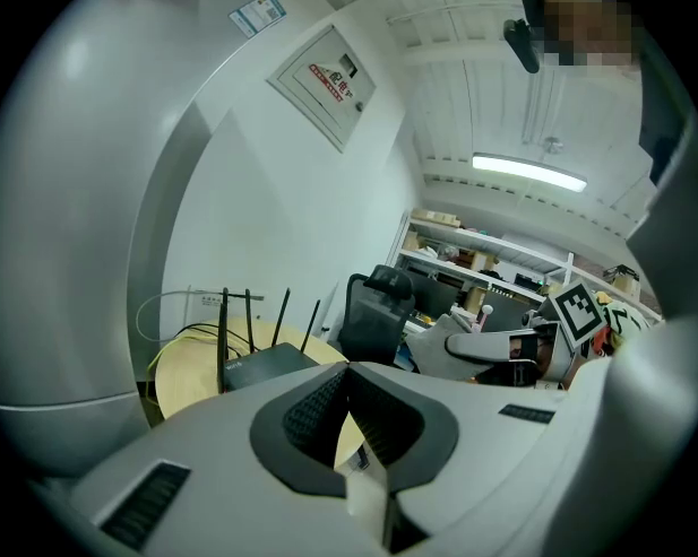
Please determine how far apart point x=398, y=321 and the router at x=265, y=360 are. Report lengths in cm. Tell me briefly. The Euclidean distance from point x=398, y=321 to the router at x=265, y=360 measures 97.7 centimeters.
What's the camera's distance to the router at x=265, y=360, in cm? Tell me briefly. The camera is separated from the router at x=265, y=360 by 40.2 centimeters.
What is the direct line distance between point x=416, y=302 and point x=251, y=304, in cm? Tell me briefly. The segment joining point x=416, y=302 and point x=251, y=304 has a length of 162.3 centimeters.
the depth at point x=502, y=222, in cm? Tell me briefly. In this image, the depth of point x=502, y=222 is roughly 215.6 centimeters.
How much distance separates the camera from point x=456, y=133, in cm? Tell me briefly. From where the picture was taken, point x=456, y=133 is about 149.0 centimeters away.
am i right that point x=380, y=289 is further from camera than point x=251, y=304 yes
